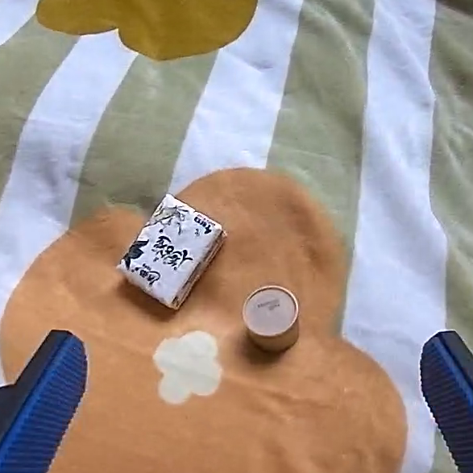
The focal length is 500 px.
1. Does the patterned tissue pack measure less than 7cm from side to side? Yes or no?
Yes
2. Quick one: depth of the blanket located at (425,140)?
I'd estimate 39.1cm.
3. How far is the patterned tissue pack from where the picture was taken?
Estimated at 31.8cm.
